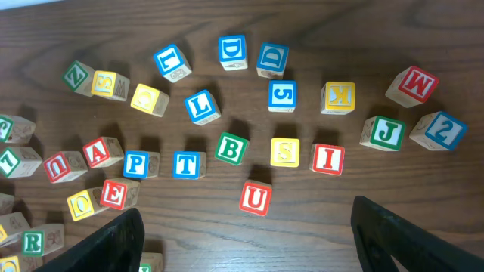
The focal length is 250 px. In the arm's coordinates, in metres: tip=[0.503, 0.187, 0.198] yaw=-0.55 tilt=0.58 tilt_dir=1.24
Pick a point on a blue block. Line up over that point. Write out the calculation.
Blue block: at (137, 158)
Spot straight below the gripper: (262, 188)
Offset right in the picture ≈ -0.146 m
Offset up in the picture ≈ 0.033 m
Picture right, in the arm's axes = (cos(yaw), sin(yaw)) = (cos(-0.55), sin(-0.55)) = (0.853, -0.523)
Picture up, in the arm's axes = (-sin(yaw), cos(yaw)) = (0.523, 0.853)
Move = offset right × picture right + offset up × picture up = -0.146 × (0.853, -0.523) + 0.033 × (0.523, 0.853) = (-0.107, 0.105) m
New position = tip + move = (0.503, 0.187) + (-0.107, 0.105) = (0.396, 0.292) m
Distance to move = √((-0.107)² + 0.105²) = 0.150 m
Already lined up (within 0.02 m)? 0.150 ≥ 0.02, so no
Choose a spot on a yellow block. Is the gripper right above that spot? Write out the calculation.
Yellow block: at (284, 146)
Spot straight below the gripper: (262, 188)
Offset right in the picture ≈ 0.024 m
Offset up in the picture ≈ 0.045 m
Picture right, in the arm's axes = (cos(yaw), sin(yaw)) = (cos(-0.55), sin(-0.55)) = (0.853, -0.523)
Picture up, in the arm's axes = (-sin(yaw), cos(yaw)) = (0.523, 0.853)
Move = offset right × picture right + offset up × picture up = 0.024 × (0.853, -0.523) + 0.045 × (0.523, 0.853) = (0.044, 0.026) m
New position = tip + move = (0.503, 0.187) + (0.044, 0.026) = (0.547, 0.213) m
Distance to move = √(0.044² + 0.026²) = 0.051 m
Lined up (within 0.02 m)? 0.051 ≥ 0.02, so no
